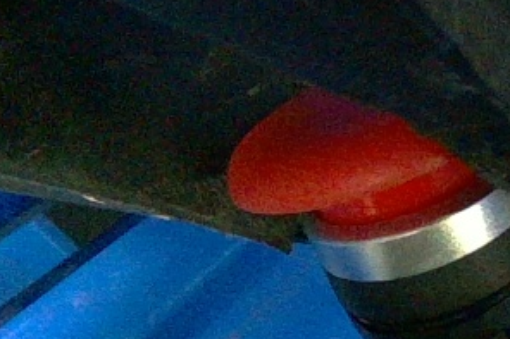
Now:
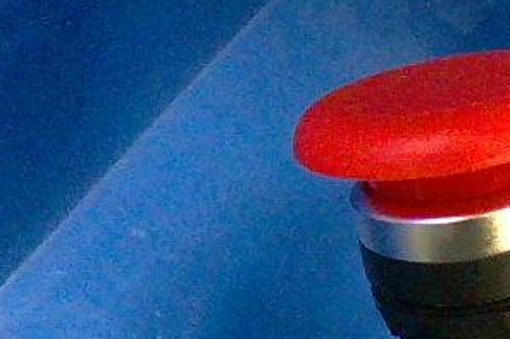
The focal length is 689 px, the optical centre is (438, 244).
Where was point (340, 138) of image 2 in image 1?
moved
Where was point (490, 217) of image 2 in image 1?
moved
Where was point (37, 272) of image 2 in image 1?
out of view
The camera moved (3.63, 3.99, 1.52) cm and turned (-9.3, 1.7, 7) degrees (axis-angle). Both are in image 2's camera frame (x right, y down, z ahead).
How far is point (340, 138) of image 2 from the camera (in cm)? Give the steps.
Same point in image 1: it moved, so can't triangulate
Depth by eye: about 8.0 cm
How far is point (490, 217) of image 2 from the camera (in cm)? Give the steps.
Same point in image 1: it moved, so can't triangulate
Depth by eye: about 7.8 cm
